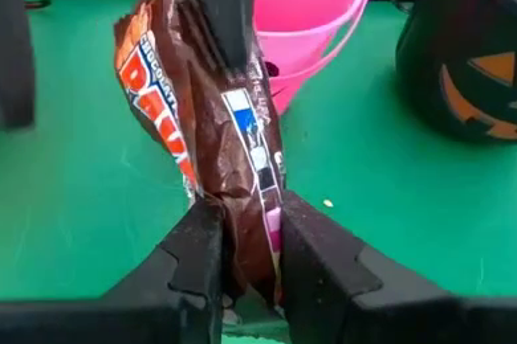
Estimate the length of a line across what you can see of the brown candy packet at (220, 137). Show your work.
True span ≈ 2.7 cm
Edges: (176, 161), (275, 110)
Span in the image = √((275 - 176)² + (161 - 110)²) = 111 px
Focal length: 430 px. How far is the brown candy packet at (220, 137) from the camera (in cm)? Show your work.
Depth = focal length × true span / span in the image = 430 × 2.7 / 111 = 10.5 cm
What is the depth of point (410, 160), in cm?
34.9
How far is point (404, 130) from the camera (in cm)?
36.8
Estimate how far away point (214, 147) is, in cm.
9.7
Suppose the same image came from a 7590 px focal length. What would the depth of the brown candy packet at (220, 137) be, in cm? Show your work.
Depth = focal length × true span / span in the image = 7590 × 2.7 / 111 = 184.6 cm
